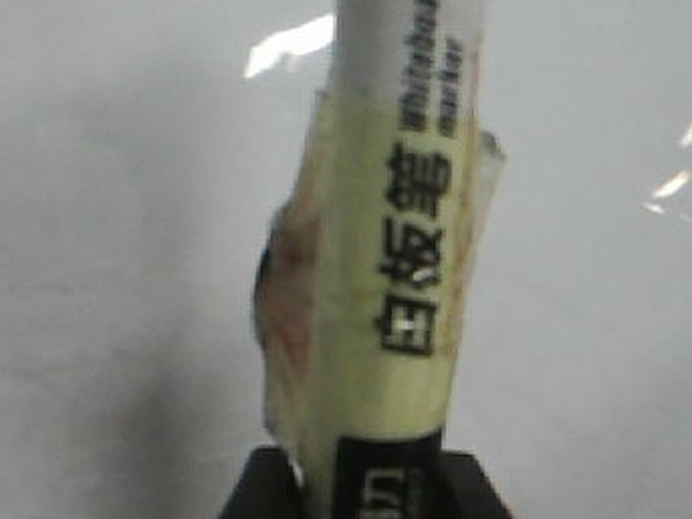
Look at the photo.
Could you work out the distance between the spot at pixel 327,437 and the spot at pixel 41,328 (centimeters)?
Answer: approx. 7.1 centimeters
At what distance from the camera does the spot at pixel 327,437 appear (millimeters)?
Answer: approx. 95 millimeters
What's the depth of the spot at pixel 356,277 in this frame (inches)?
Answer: approx. 3.6 inches
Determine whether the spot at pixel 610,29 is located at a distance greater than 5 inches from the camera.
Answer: yes
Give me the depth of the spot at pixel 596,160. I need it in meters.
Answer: approx. 0.220 meters
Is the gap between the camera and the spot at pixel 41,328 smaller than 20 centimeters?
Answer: yes
